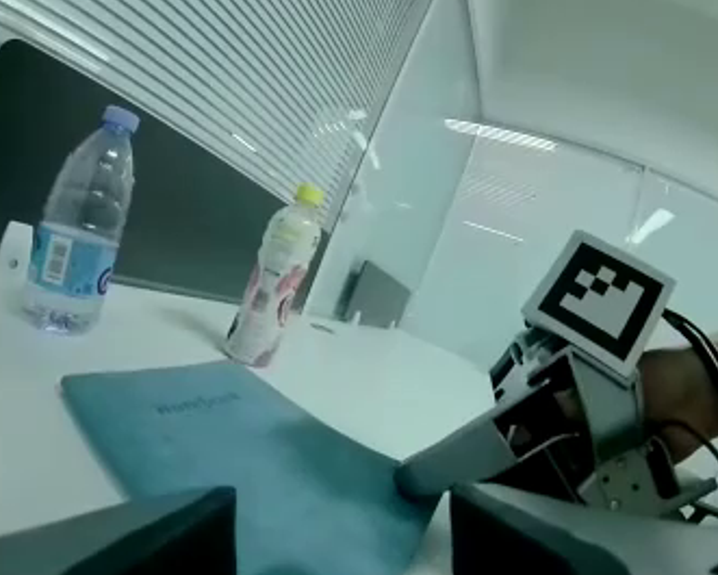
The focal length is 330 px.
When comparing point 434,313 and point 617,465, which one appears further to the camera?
point 434,313

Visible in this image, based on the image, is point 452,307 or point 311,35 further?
point 452,307

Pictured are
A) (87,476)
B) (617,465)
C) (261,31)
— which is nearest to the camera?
(87,476)

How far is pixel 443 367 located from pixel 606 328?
100.5 centimetres

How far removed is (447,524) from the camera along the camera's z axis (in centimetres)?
18.2

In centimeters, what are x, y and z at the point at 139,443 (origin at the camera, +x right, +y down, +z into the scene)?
(-11.2, 7.7, 13.5)

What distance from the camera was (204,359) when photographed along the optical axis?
0.311 meters

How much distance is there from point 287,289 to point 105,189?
0.203 m

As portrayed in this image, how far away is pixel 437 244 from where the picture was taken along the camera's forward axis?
2143mm

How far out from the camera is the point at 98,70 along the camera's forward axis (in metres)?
0.337

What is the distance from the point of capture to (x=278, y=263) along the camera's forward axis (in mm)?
348

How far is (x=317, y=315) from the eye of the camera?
1057 millimetres

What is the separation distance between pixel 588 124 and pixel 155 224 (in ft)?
8.232

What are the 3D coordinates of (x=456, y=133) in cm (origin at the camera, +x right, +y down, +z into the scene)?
(54.9, -87.9, 176.4)

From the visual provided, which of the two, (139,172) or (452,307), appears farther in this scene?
(452,307)

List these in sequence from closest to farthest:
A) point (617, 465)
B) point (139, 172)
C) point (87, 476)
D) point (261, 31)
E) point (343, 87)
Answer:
1. point (87, 476)
2. point (617, 465)
3. point (139, 172)
4. point (261, 31)
5. point (343, 87)

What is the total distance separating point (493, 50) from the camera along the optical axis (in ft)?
5.998

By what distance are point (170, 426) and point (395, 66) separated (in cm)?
118.5

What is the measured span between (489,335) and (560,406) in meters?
1.919

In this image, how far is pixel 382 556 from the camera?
0.407 feet

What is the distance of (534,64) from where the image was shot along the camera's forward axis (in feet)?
6.628

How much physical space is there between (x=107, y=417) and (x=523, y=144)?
100.23 inches

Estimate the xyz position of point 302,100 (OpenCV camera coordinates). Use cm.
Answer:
(-12.3, -42.5, 69.5)
